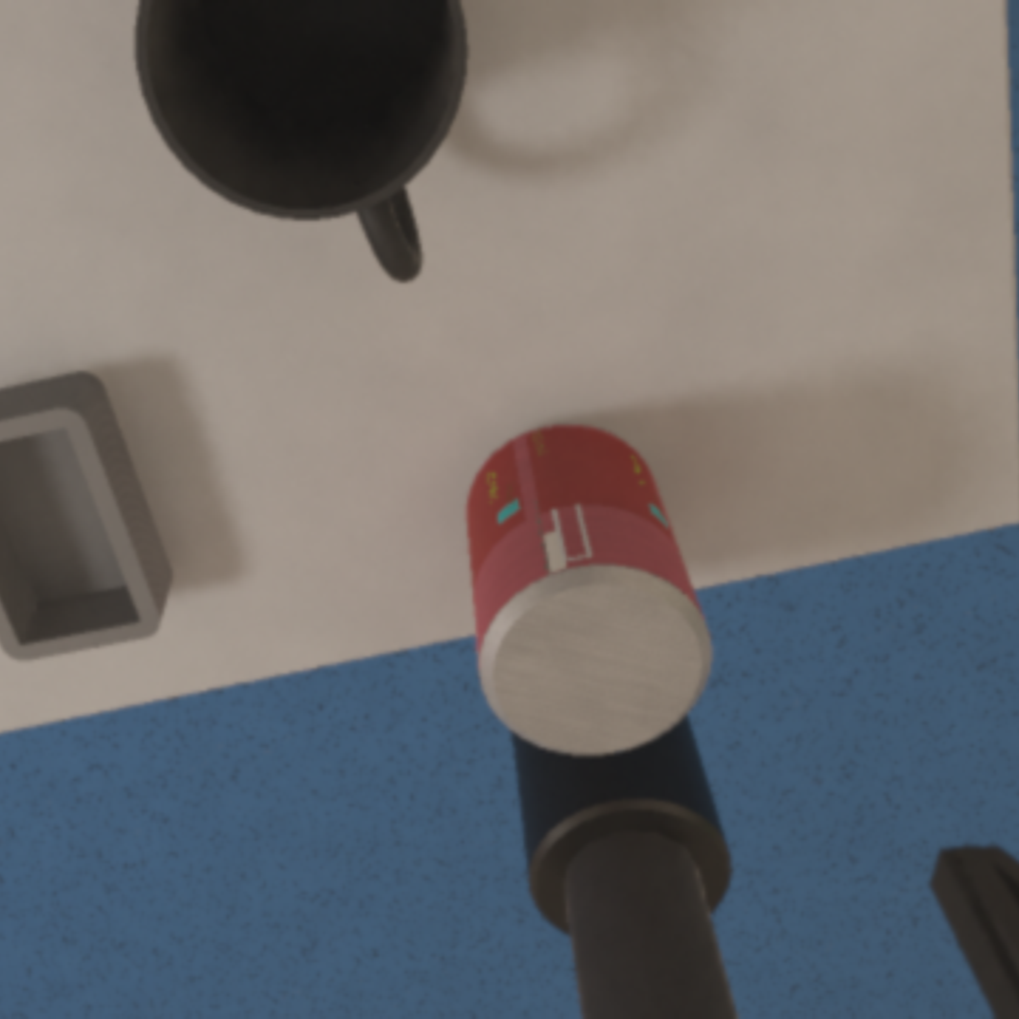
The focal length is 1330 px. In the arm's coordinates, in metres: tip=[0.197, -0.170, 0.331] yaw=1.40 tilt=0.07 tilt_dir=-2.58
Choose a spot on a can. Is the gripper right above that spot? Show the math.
Can: pixel (581, 593)
Going straight down, the gripper lands at: (391, 67)
Offset right in the image ≈ 0.057 m
Offset up in the image ≈ -0.137 m
Image right, in the arm's axes = (cos(yaw), sin(yaw)) = (cos(1.40), sin(1.40)) = (0.170, 0.985)
Image up, in the arm's axes = (-sin(yaw), cos(yaw)) = (-0.985, 0.170)
Move = offset right · image right + offset up · image up = 0.057 · (0.170, 0.985) + (-0.137) · (-0.985, 0.170) = (0.145, 0.033) m
Target = tip + move = (0.197, -0.170) + (0.145, 0.033) = (0.342, -0.137) m
Distance to move = √(0.145² + 0.033²) = 0.149 m
Lined up (within 0.02 m)? 0.149 ≥ 0.02, so no
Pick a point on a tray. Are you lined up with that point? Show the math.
Tray: pixel (49, 516)
Going straight down, the gripper lands at: (391, 67)
Offset right in the image ≈ -0.137 m
Offset up in the image ≈ -0.170 m
Image right, in the arm's axes = (cos(yaw), sin(yaw)) = (cos(1.40), sin(1.40)) = (0.170, 0.985)
Image up, in the arm's axes = (-sin(yaw), cos(yaw)) = (-0.985, 0.170)
Move = offset right · image right + offset up · image up = -0.137 · (0.170, 0.985) + (-0.170) · (-0.985, 0.170) = (0.144, -0.164) m
Target = tip + move = (0.197, -0.170) + (0.144, -0.164) = (0.341, -0.334) m
Distance to move = √(0.144² + (-0.164)²) = 0.218 m
Lined up (within 0.02 m)? 0.218 ≥ 0.02, so no
